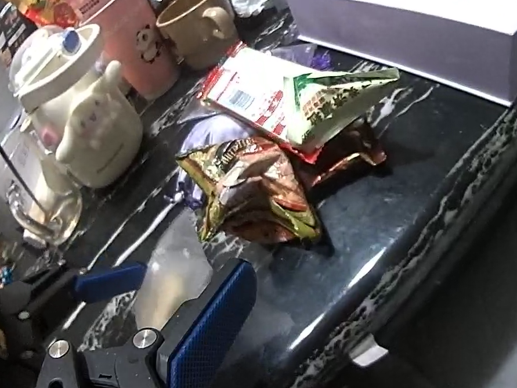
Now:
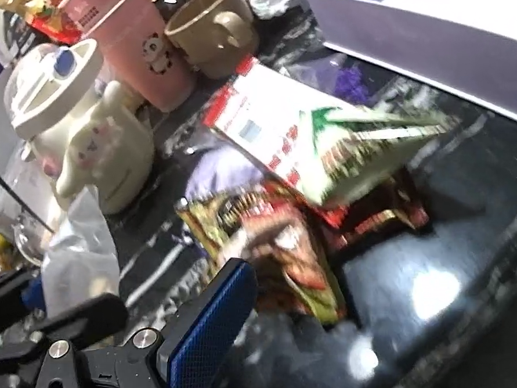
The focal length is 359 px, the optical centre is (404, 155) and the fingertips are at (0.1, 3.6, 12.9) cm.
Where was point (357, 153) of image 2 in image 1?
[331, 100]
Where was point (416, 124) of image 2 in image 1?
[378, 78]
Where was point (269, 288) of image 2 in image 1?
[256, 219]
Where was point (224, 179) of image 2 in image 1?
[217, 137]
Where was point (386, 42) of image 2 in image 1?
[352, 32]
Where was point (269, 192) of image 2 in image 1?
[258, 140]
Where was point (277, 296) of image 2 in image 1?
[262, 226]
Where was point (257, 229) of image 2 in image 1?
[251, 161]
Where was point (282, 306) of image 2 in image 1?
[266, 237]
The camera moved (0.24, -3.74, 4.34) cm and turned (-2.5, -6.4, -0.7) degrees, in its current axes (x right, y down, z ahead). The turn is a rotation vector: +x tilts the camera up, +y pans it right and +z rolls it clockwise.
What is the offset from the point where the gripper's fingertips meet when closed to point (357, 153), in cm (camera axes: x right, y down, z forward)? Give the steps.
Match in image 1: (331, 100)
Lens distortion: small
With the camera's turn undone = (331, 100) rotated by (2.5, 6.4, 0.7) degrees = (372, 84)
Disparity in y = 84 - 153 = -69 px
Pixels from centre = 84 - 155 = -71 px
Depth = (focal length · move down - pixels from centre · move ahead) / disparity = (359 · (-3.74) - (-71) · 4.34) / (-69) = (-1342.66 - (-308.14)) / (-69) = -1034.52 / (-69) = 15.0 cm
Right of the camera = (x - centre x) · depth / focal length = (357 - 404) · 15.0 / 359 = -2.0 cm
Down from the camera = (y - centre y) · depth / focal length = (153 - 155) · 15.0 / 359 = -0.1 cm
Offset = (right, down, depth) - fingertips = (-2.0, -0.1, 15.0) - (0.1, 3.6, 12.9) = (-2.1, -3.7, 2.1) cm
Between the fingers? no
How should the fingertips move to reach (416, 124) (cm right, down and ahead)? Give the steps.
Match in image 1: (378, 78)
Lens distortion: small
With the camera's turn undone = (378, 78) rotated by (2.5, 6.4, 0.7) degrees = (419, 62)
Disparity in y = 62 - 124 = -62 px
Pixels from centre = 62 - 155 = -93 px
Depth = (focal length · move down - pixels from centre · move ahead) / disparity = (359 · (-3.74) - (-93) · 4.34) / (-62) = (-1342.66 - (-403.62)) / (-62) = -939.04 / (-62) = 15.1 cm
Right of the camera = (x - centre x) · depth / focal length = (416 - 404) · 15.1 / 359 = 0.5 cm
Down from the camera = (y - centre y) · depth / focal length = (124 - 155) · 15.1 / 359 = -1.3 cm
Offset = (right, down, depth) - fingertips = (0.5, -1.3, 15.1) - (0.1, 3.6, 12.9) = (0.4, -4.9, 2.2) cm
Between the fingers? no
